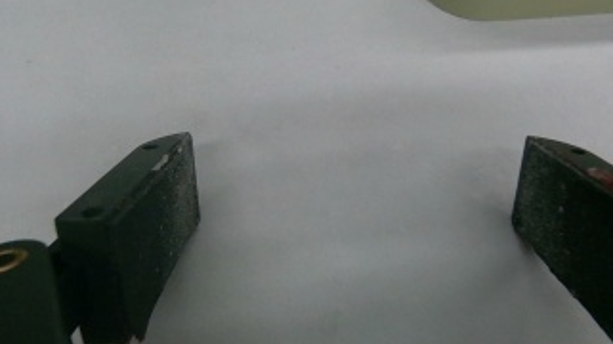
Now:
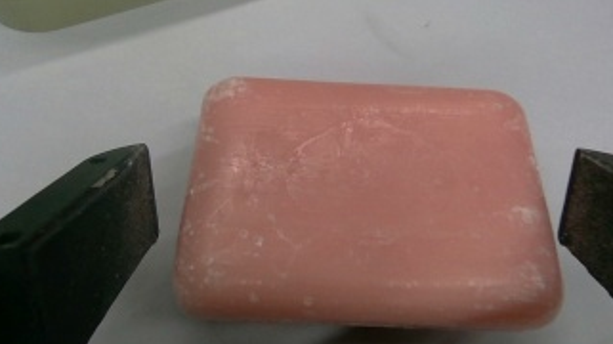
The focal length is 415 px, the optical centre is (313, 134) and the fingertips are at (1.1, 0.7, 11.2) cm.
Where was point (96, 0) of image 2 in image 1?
[545, 1]
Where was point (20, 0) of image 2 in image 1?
out of view
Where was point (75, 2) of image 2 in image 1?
out of view
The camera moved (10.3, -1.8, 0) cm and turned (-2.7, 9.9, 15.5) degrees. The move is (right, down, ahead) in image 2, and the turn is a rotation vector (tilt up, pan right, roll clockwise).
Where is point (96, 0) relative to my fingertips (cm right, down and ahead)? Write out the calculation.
In image 1: (545, 1)
Lens distortion: small
Without the rotation = (545, 1) rotated by (2.7, -9.9, -15.5) degrees = (420, -56)
Disparity in x = 420 - 96 = 324 px
Pixels from centre = 420 - 313 = 107 px
Depth = (focal length * move right - pixels from centre * move ahead) / disparity = (415 * 10.3 - 107 * 0) / 324 = (4274.5 - 0) / 324 = 4274.5 / 324 = 13.2 cm
Right of the camera = (x - centre x) * depth / focal length = (96 - 313) * 13.2 / 415 = -6.9 cm
Down from the camera = (y - centre y) * depth / focal length = (0 - 134) * 13.2 / 415 = -4.3 cm
From the fingertips = (right, down, depth) - fingertips = (-6.9, -4.3, 13.2) - (1.1, 0.7, 11.2) = (-8.0, -5.0, 2.0) cm
Is that point where the fingertips would close? no
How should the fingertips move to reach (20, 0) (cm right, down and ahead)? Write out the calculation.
In image 1: out of view, so can't triangulate
Depth ≈ 12.3 cm
Right of the camera = (x - centre x) * depth / focal length = (20 - 313) * 12.3 / 415 = -8.7 cm
Down from the camera = (y - centre y) * depth / focal length = (0 - 134) * 12.3 / 415 = -4.0 cm
From the fingertips = (right, down, depth) - fingertips = (-8.7, -4.0, 12.3) - (1.1, 0.7, 11.2) = (-9.8, -4.7, 1.1) cm
Is that point where the fingertips would close? no
